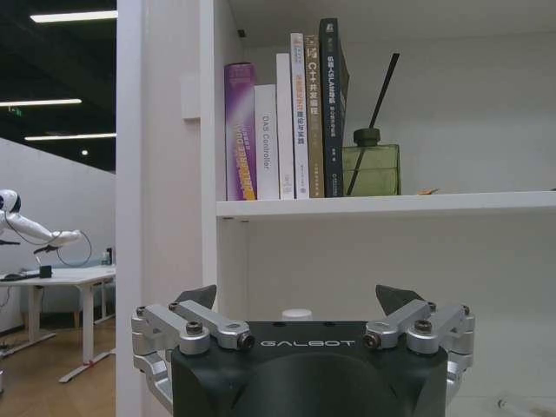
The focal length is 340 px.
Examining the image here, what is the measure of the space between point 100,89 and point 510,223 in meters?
5.958

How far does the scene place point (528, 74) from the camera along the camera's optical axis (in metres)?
0.634

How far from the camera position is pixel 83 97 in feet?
18.125

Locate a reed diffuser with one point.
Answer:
(371, 164)

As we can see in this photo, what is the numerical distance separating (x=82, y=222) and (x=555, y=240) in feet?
16.685

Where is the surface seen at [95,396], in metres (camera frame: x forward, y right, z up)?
(2.256, -1.209, -1.212)

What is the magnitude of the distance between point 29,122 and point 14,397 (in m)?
5.489

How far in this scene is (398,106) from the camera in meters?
0.648

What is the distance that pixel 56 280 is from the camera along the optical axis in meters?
2.741

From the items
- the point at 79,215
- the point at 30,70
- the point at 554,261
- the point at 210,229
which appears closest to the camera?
the point at 210,229

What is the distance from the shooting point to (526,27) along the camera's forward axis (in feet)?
2.024

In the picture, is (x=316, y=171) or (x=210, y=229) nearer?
(x=210, y=229)

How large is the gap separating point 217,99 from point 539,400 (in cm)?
74.0

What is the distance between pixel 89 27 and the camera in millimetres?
4453

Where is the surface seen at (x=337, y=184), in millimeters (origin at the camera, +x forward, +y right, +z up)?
(462, 81, 40)

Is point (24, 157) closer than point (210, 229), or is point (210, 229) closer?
point (210, 229)

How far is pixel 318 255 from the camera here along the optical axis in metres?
0.643

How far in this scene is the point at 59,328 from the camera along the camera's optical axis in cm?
387.6
